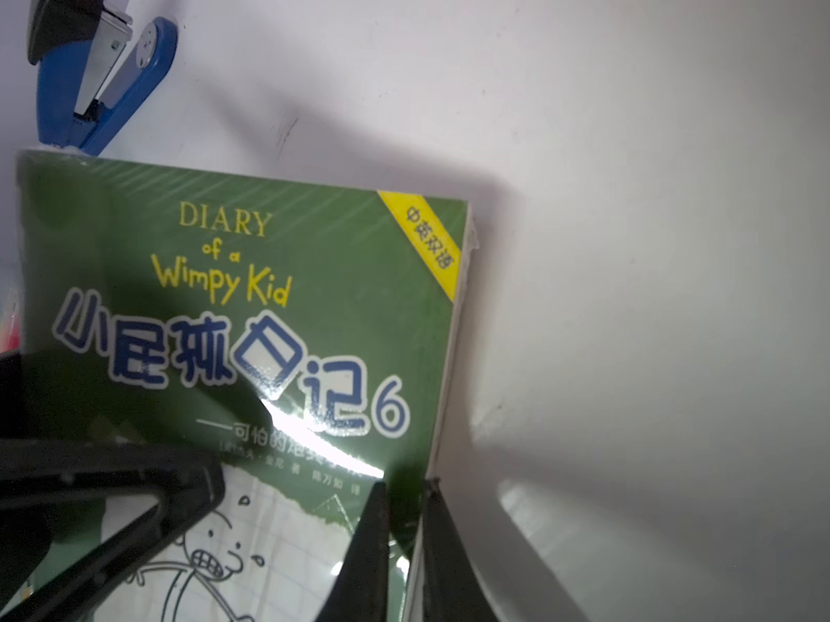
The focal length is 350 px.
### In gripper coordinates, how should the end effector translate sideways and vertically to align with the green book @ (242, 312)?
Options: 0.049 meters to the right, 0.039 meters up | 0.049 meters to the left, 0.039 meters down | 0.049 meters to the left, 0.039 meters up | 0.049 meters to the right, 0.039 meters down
0.049 meters to the left, 0.039 meters up

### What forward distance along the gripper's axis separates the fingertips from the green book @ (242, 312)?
0.031 meters.

